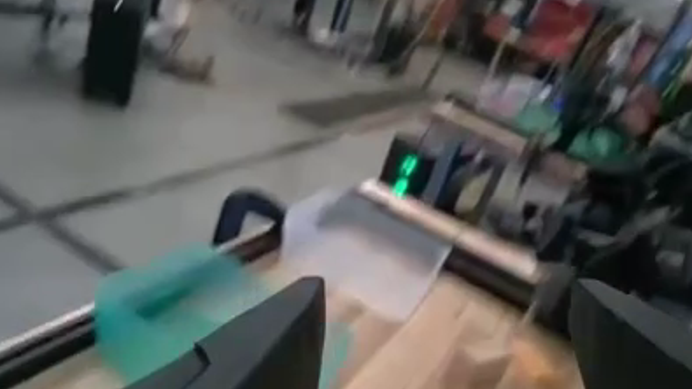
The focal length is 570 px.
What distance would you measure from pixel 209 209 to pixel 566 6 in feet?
11.14

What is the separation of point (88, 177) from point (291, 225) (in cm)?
222.6

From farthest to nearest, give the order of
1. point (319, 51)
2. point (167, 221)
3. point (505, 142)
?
1. point (319, 51)
2. point (167, 221)
3. point (505, 142)

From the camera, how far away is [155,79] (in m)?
4.14

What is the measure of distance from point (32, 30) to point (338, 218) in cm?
427.3

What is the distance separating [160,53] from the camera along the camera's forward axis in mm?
4456

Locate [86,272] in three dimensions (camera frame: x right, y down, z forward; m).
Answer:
(-0.904, 0.276, 2.089)

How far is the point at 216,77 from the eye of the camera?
4612mm

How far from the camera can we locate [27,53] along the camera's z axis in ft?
12.56

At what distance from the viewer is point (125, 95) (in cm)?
355.1

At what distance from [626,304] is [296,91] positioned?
491.7cm

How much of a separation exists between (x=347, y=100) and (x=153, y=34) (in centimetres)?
163.9

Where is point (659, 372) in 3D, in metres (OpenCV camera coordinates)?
(0.043, 0.025, 0.073)

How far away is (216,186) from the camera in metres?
2.97

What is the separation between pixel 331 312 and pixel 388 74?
16.292ft

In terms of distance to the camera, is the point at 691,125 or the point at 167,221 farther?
the point at 167,221

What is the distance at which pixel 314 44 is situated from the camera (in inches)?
222.29

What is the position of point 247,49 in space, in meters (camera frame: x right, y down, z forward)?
(-0.897, -1.345, 5.451)

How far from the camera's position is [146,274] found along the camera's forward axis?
1.660 feet

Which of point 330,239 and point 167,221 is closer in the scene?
point 330,239

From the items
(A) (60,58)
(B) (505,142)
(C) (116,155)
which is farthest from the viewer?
(A) (60,58)

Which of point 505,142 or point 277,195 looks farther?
point 277,195

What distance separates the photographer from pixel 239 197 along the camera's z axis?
2.435 ft
